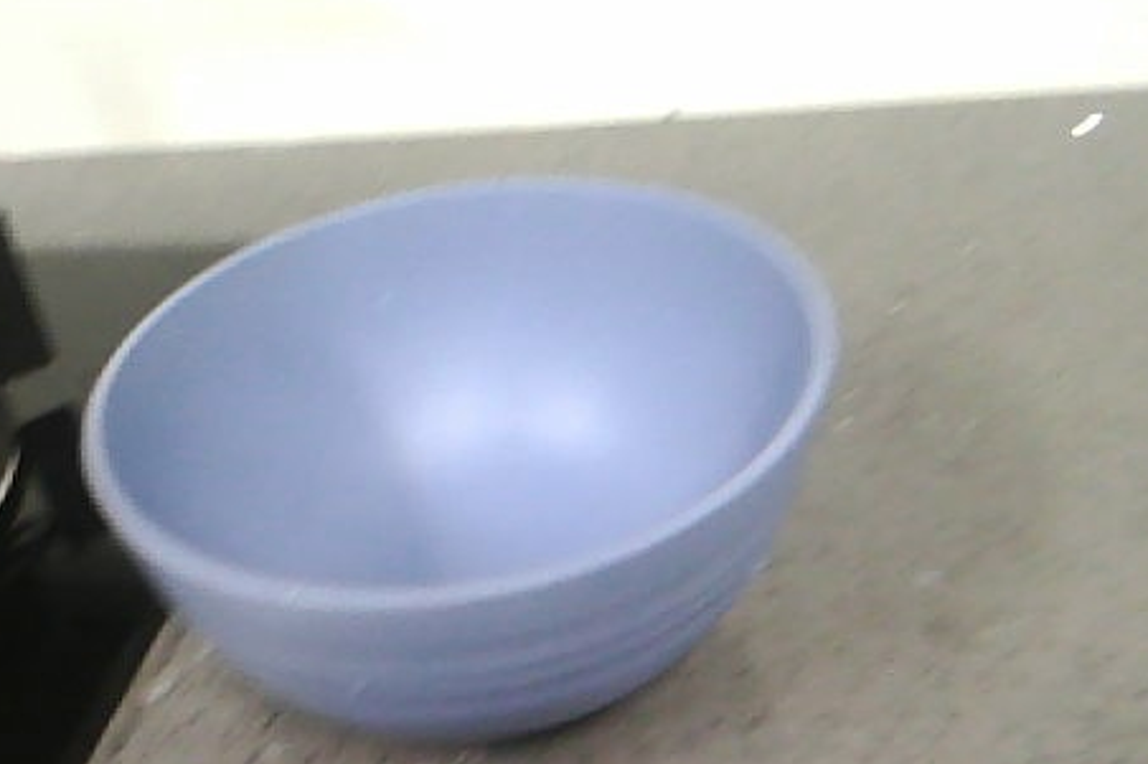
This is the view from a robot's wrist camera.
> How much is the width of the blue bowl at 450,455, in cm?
About 13.0 cm, judging by the image.
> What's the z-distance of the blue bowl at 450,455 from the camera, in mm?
About 318 mm.
